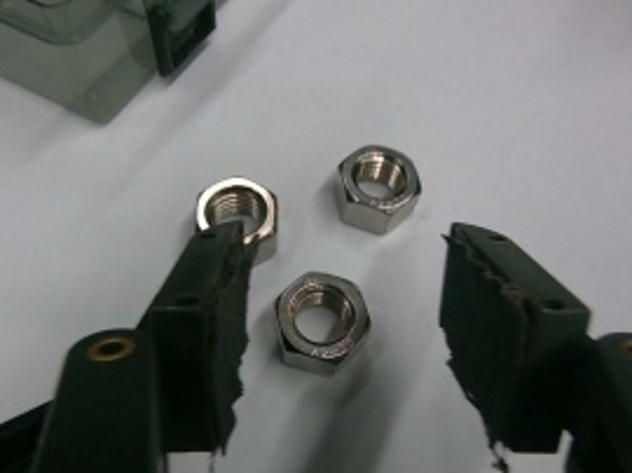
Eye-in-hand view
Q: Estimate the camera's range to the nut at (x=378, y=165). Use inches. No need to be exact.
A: Depth: 6 inches.
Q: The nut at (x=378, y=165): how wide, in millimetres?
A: 21 millimetres
